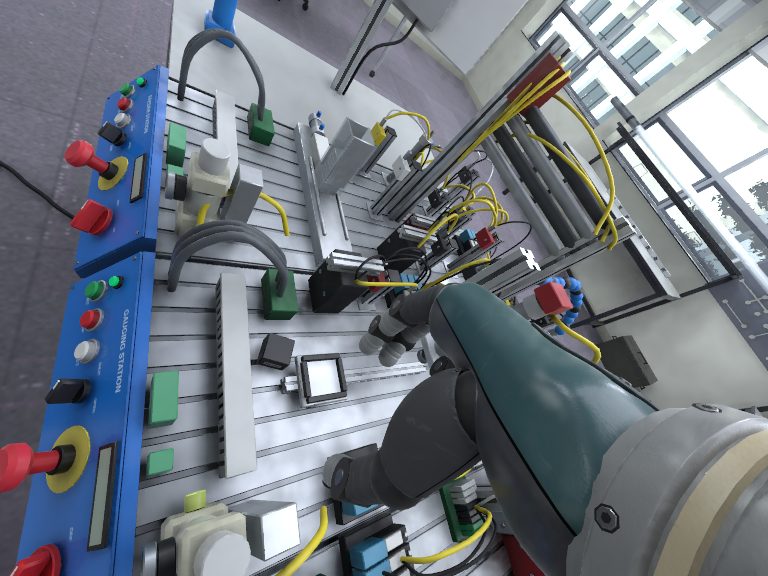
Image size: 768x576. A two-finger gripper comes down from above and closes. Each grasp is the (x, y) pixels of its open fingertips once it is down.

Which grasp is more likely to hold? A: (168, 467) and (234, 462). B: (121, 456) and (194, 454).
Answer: B

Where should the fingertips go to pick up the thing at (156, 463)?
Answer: [[132, 468], [183, 458]]

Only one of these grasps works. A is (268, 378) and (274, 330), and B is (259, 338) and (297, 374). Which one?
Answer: A

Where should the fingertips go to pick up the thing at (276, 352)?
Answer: [[271, 385], [278, 326]]

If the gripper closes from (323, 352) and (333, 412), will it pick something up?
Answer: Yes

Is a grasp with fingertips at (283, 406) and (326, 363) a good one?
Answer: No

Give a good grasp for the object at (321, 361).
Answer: [[312, 352], [320, 414]]

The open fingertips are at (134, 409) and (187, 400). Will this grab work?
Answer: Yes

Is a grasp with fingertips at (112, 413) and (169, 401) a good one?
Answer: No

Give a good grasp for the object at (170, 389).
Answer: [[136, 405], [186, 398]]

